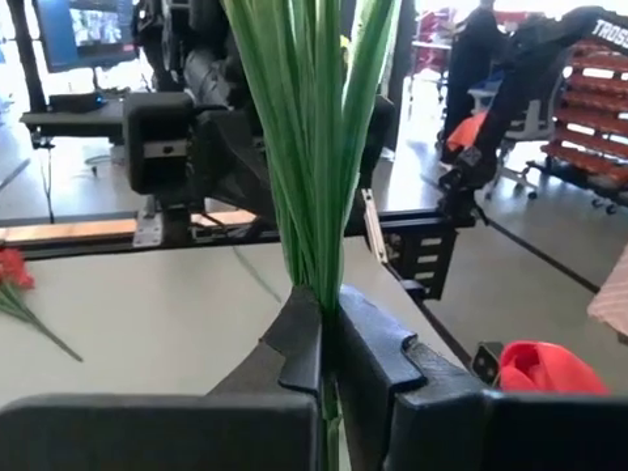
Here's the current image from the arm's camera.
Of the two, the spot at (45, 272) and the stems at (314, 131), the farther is the spot at (45, 272).
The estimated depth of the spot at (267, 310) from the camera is 64.1 centimetres.
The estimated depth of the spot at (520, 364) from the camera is 14.9 centimetres.
